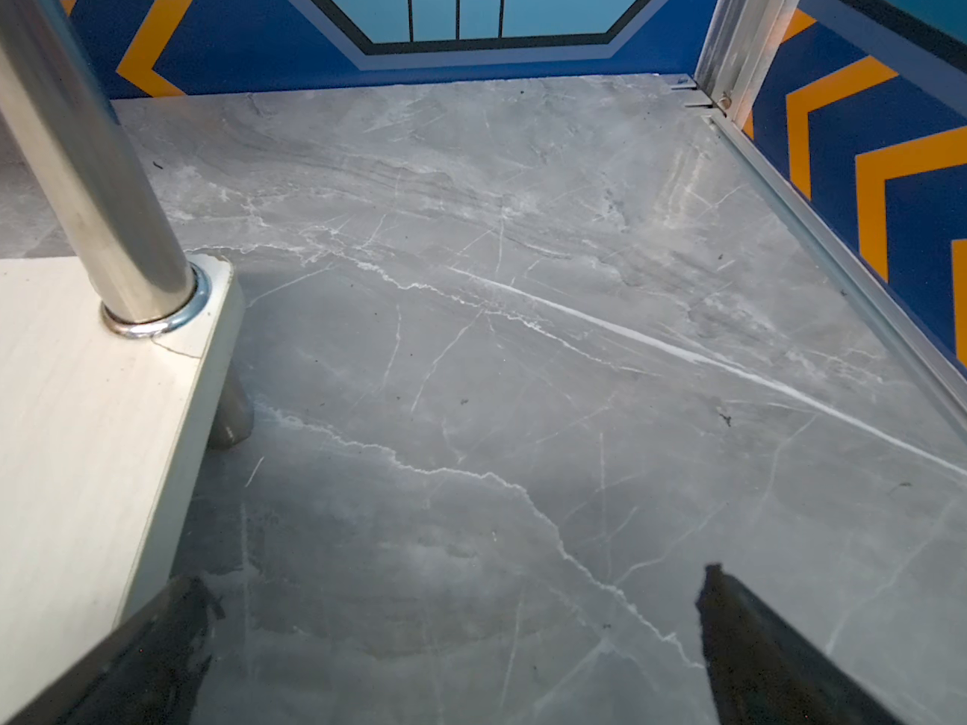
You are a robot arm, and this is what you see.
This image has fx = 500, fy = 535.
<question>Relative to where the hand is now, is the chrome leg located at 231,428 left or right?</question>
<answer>Left.</answer>
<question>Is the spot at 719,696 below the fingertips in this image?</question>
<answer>Yes.</answer>
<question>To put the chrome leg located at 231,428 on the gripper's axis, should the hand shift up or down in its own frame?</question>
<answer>Down.</answer>
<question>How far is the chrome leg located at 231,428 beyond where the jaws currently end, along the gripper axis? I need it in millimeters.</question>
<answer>88 mm.</answer>
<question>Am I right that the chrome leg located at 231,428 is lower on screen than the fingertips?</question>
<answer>No.</answer>
